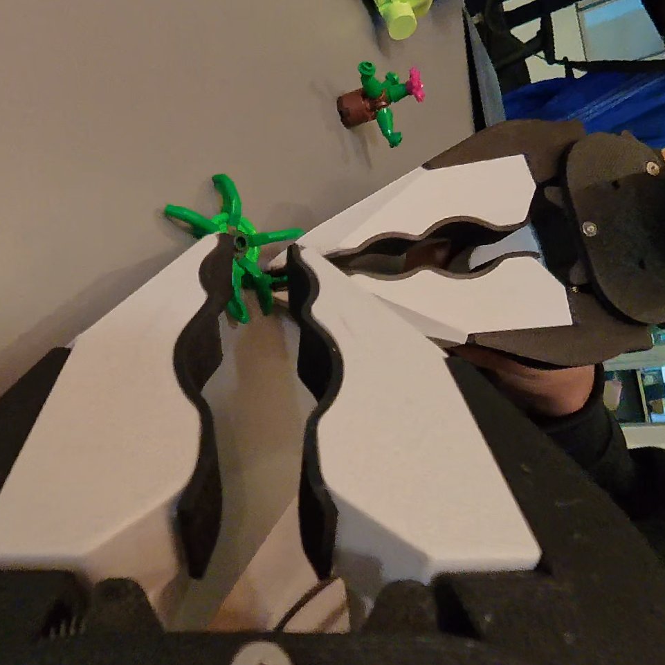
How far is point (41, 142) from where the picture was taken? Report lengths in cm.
I'd estimate 11.1 centimeters.
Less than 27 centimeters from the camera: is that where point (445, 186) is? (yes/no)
yes
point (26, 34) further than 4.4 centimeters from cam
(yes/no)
yes
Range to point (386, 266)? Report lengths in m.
Close to 0.223 meters.
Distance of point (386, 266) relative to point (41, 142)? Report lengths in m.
Somewhere around 0.140 meters.
